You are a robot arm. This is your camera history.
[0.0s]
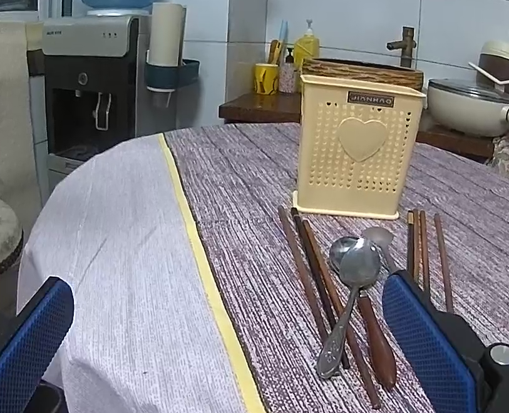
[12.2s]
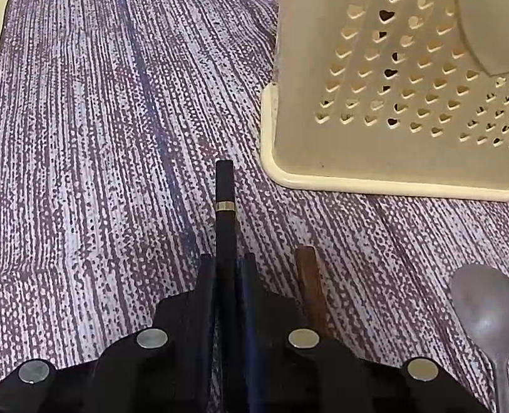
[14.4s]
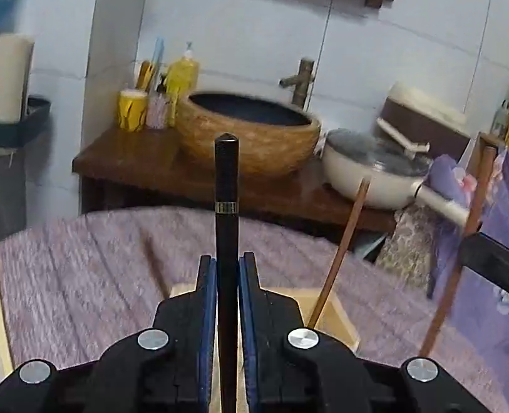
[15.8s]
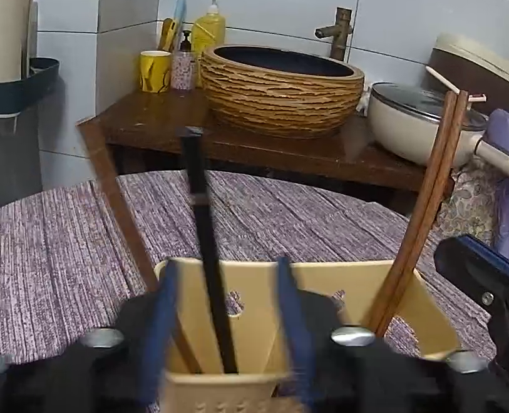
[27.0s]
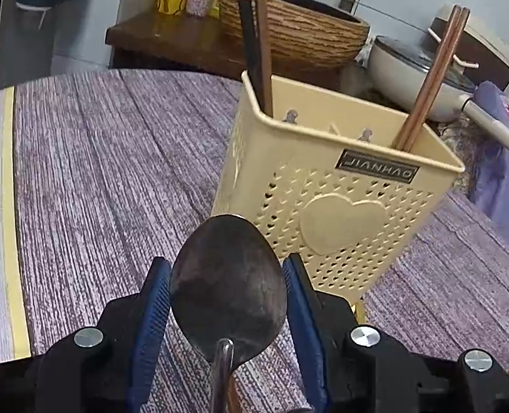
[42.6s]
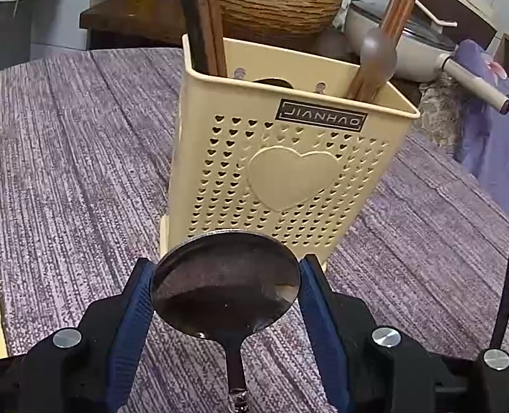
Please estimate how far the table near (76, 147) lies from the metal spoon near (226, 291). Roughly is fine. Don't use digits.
Thirty centimetres.

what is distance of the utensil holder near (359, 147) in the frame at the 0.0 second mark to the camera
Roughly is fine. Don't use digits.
Forty-one centimetres.

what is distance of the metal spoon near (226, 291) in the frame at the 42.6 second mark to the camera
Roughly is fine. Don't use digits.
Eleven centimetres.

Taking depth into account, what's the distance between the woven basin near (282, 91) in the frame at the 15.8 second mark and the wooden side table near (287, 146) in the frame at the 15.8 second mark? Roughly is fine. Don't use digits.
Eleven centimetres.

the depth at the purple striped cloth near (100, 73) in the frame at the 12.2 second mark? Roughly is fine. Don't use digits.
Eighteen centimetres.

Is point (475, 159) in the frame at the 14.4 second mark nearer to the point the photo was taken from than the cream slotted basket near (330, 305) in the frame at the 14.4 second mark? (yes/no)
No.

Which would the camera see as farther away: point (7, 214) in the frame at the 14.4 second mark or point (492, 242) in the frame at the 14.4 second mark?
Point (7, 214) in the frame at the 14.4 second mark.

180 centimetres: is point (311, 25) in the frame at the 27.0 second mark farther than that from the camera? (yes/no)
No.

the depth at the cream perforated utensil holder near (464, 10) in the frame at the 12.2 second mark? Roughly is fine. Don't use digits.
Eight centimetres.

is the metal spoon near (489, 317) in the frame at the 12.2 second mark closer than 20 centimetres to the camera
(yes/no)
Yes.

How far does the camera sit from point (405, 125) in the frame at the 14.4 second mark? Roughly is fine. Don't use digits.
One hundred three centimetres.

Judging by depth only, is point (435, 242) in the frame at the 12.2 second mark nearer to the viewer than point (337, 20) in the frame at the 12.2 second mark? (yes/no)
No.

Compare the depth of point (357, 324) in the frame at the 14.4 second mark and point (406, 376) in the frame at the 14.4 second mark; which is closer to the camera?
Point (406, 376) in the frame at the 14.4 second mark.

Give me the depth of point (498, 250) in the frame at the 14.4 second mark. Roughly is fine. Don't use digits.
Seventeen centimetres.

